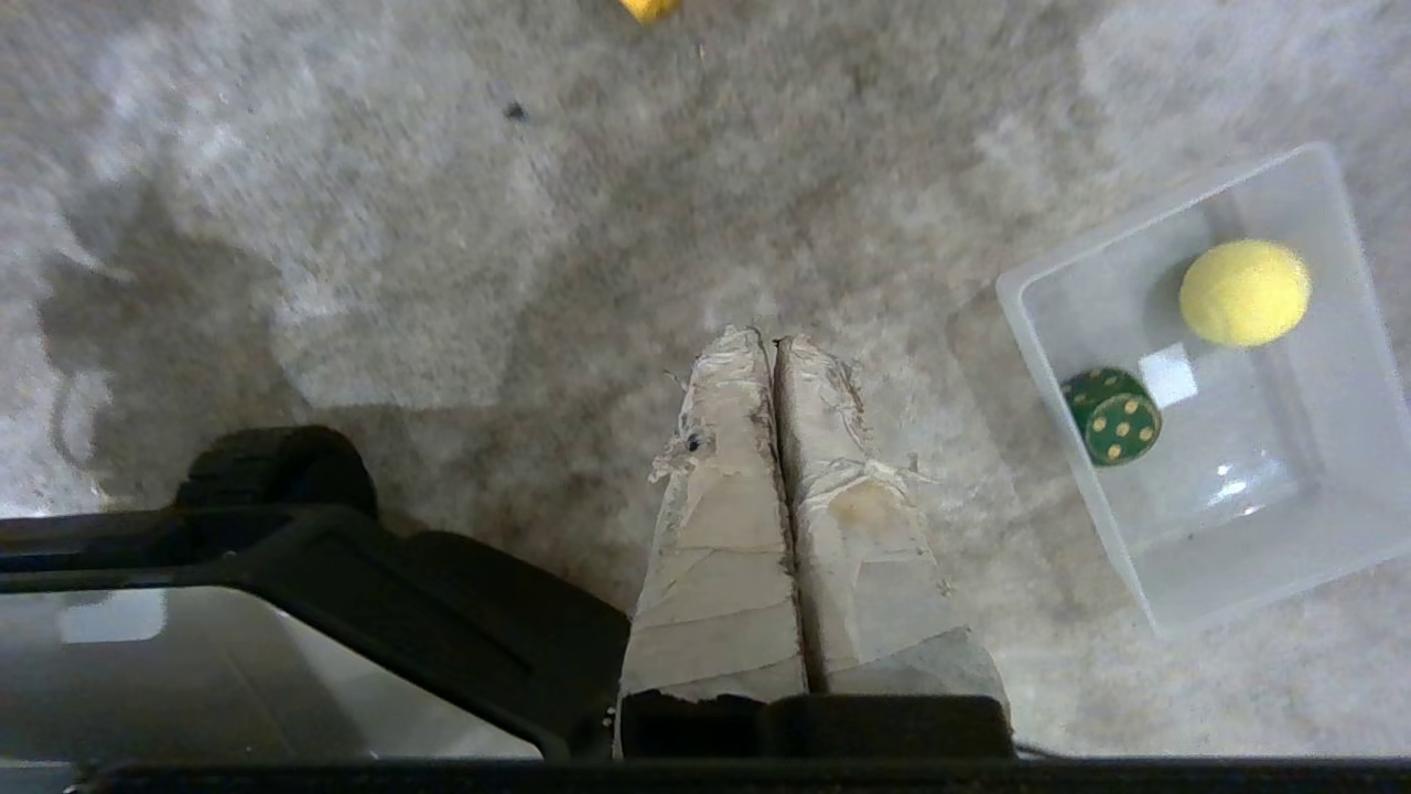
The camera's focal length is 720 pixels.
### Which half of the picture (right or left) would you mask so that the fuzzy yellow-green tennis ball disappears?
right

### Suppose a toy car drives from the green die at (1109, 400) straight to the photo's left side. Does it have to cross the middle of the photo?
yes

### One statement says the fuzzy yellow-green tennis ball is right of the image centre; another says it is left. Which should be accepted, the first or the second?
the first

